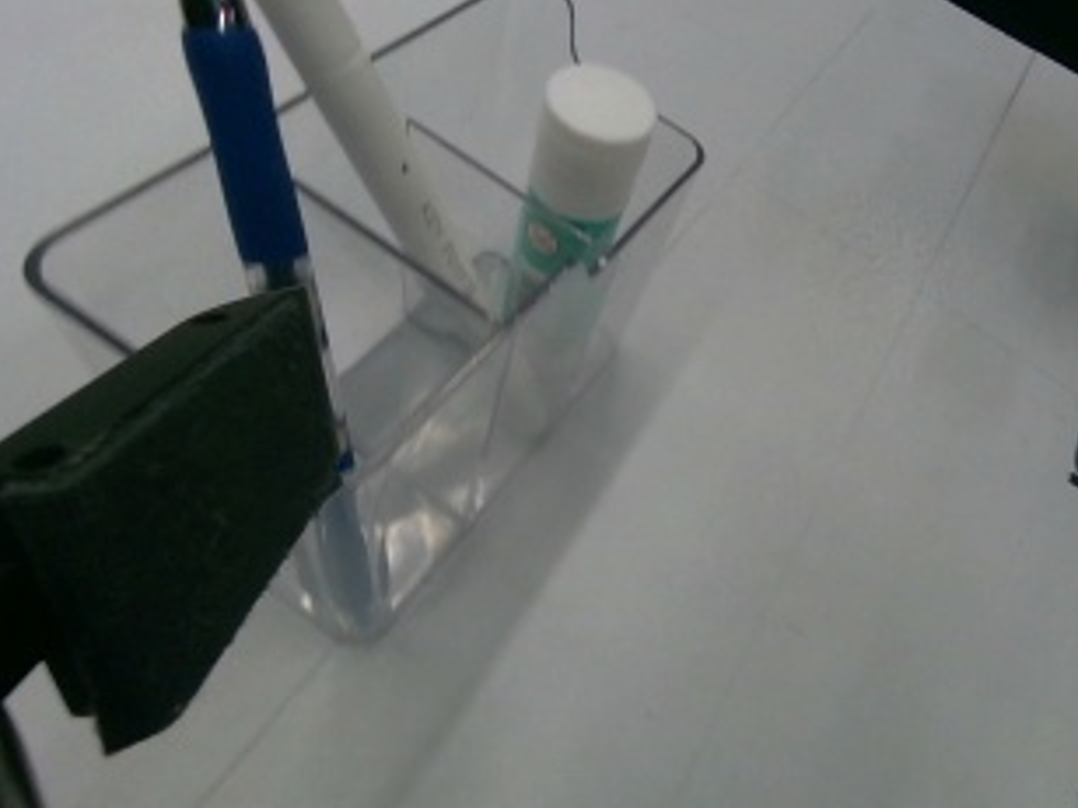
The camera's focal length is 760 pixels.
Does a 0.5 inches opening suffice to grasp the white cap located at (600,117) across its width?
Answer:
no
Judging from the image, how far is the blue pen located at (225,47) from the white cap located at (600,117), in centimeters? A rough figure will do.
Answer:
8 centimeters
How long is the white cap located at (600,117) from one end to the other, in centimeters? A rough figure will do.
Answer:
3 centimeters
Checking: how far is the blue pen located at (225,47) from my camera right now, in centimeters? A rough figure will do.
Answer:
12 centimeters
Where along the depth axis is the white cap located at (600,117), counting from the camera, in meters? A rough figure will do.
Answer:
0.17 meters
